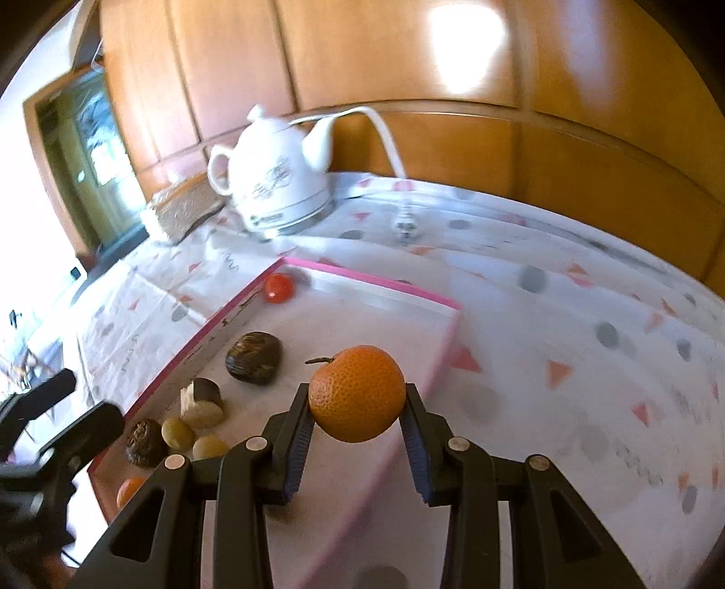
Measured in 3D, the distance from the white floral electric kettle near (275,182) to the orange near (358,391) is 324 millimetres.
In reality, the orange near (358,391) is 37 millimetres wide.
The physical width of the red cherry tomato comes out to 30 millimetres.
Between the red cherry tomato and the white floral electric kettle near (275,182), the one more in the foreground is the red cherry tomato.
